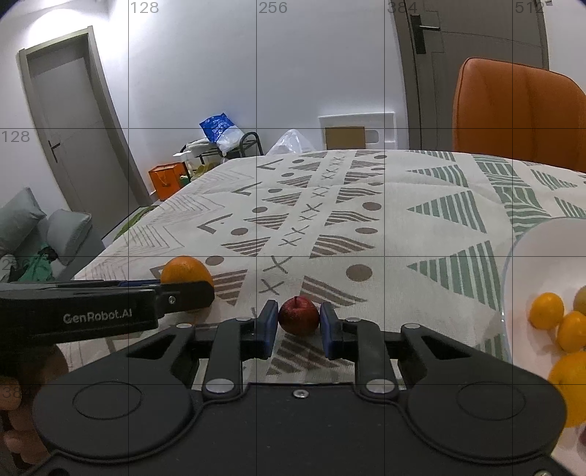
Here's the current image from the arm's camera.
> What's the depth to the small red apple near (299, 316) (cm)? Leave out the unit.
12.9
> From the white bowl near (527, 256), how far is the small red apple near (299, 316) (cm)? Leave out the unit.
14.9
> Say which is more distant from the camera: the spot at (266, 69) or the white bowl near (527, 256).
spot at (266, 69)
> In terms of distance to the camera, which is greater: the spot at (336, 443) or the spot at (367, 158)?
spot at (367, 158)
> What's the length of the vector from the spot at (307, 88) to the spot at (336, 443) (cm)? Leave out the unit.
175.3
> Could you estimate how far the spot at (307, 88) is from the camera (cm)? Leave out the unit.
149.3
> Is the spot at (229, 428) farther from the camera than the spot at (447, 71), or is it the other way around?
spot at (447, 71)
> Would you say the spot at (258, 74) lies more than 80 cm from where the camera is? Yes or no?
Yes
